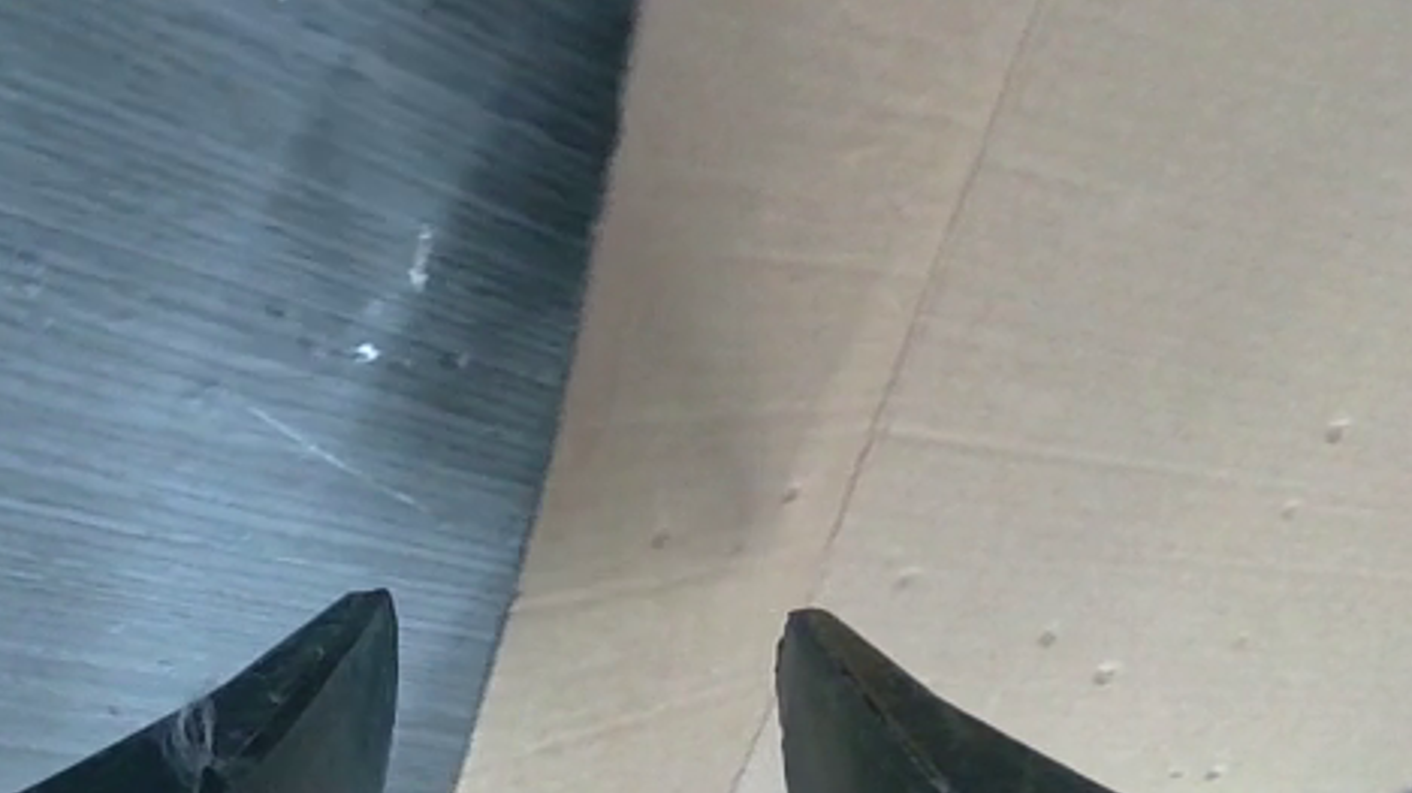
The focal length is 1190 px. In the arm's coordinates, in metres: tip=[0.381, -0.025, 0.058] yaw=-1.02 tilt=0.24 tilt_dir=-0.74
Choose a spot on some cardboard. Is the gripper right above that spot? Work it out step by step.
Cardboard: at (1069, 315)
Spot straight below the gripper: (565, 572)
Gap right in the image ≈ 0.074 m
Gap up in the image ≈ 0.019 m
Image right, in the arm's axes = (cos(yaw), sin(yaw)) = (cos(-1.02), sin(-1.02)) = (0.523, -0.852)
Image up, in the arm's axes = (-sin(yaw), cos(yaw)) = (0.852, 0.523)
Move = gap right · image right + gap up · image up = 0.074 · (0.523, -0.852) + 0.019 · (0.852, 0.523) = (0.055, -0.053) m
New position = tip + move = (0.381, -0.025) + (0.055, -0.053) = (0.436, -0.078) m
Length of the move = √(0.055² + (-0.053)²) = 0.076 m
Lined up (within 0.02 m)? 0.076 ≥ 0.02, so no
